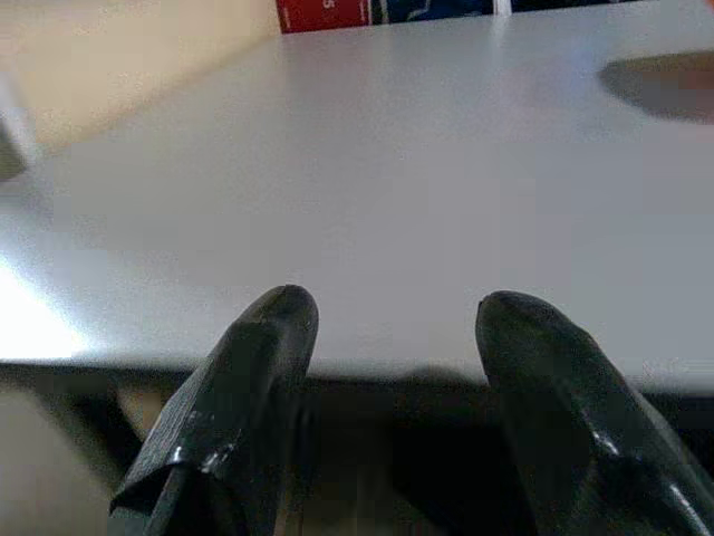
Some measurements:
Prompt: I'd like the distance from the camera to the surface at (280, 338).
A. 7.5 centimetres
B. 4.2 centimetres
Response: A.

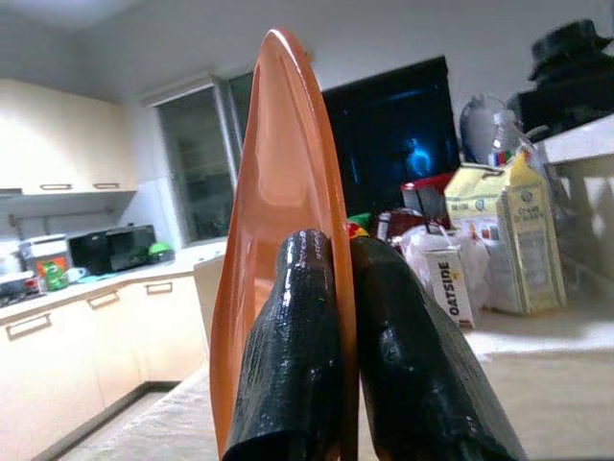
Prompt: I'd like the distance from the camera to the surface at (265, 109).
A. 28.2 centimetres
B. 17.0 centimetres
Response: B.

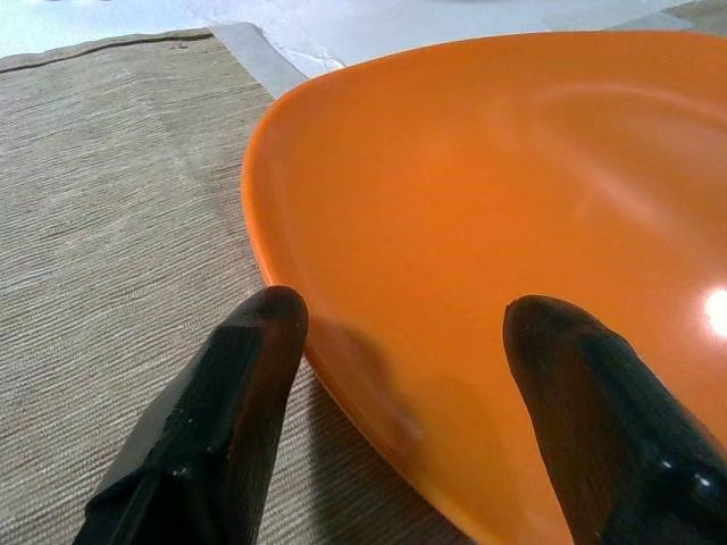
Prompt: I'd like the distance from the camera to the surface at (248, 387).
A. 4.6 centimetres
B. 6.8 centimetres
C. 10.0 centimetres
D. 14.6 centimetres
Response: B.

